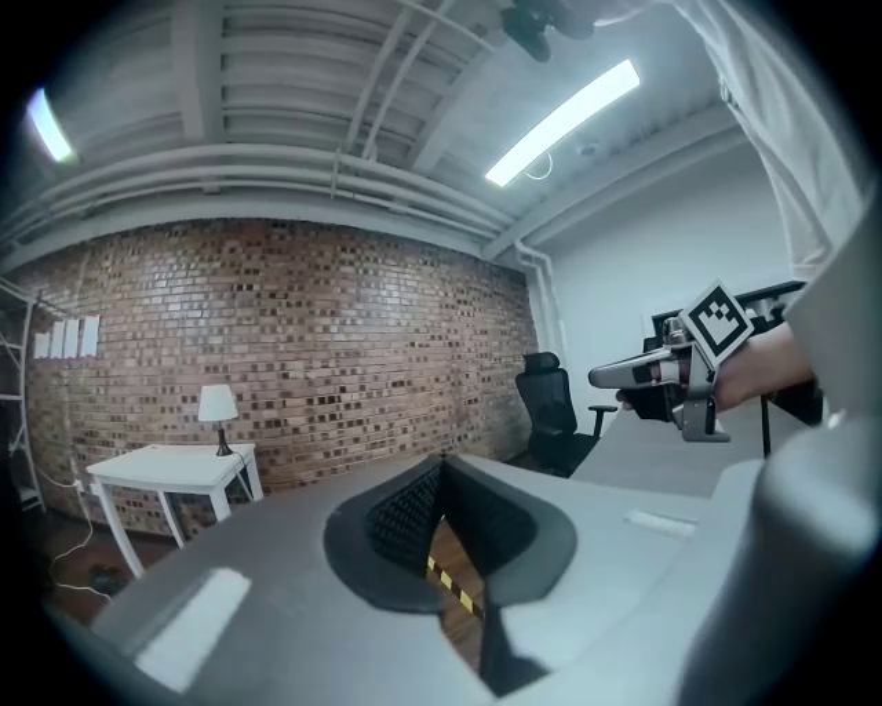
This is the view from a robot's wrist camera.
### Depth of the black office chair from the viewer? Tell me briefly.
About 62.1 inches from the camera.

